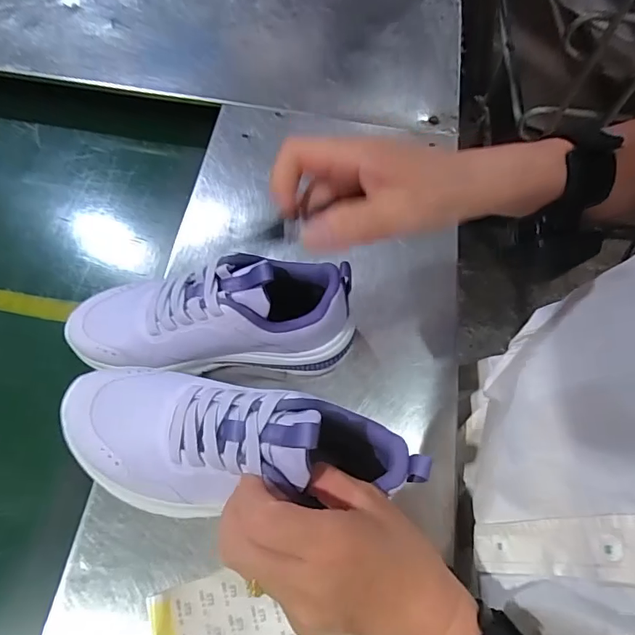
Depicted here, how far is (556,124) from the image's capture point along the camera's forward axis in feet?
3.311

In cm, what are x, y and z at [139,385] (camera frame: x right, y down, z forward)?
(-11.3, 4.3, 29.3)

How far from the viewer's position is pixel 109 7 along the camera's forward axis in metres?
0.581

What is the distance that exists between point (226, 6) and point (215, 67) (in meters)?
0.108

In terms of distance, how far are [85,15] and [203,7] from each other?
0.143 meters

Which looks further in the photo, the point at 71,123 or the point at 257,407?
the point at 71,123

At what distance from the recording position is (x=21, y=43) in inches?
21.25

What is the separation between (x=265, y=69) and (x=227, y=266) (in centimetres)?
34.8

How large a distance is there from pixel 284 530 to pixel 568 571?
0.150 meters

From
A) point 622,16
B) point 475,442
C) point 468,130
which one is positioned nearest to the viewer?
point 475,442

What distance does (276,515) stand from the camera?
0.212m

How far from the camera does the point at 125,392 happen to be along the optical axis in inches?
11.42

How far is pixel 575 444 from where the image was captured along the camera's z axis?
23.4 centimetres

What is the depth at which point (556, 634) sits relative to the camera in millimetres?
236

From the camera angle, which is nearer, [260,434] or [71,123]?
[260,434]

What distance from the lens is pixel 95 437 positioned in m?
0.281

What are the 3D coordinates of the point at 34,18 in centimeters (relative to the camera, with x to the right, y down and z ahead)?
(-34.0, -35.8, 55.9)

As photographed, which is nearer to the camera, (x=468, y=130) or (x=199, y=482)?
(x=199, y=482)

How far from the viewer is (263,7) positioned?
594 mm

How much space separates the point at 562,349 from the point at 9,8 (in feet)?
2.364

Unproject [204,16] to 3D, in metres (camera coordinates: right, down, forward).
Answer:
(-0.142, -0.377, 0.583)

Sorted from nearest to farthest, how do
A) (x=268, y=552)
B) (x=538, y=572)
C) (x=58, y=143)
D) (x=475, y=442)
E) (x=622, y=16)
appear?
(x=268, y=552), (x=538, y=572), (x=475, y=442), (x=58, y=143), (x=622, y=16)
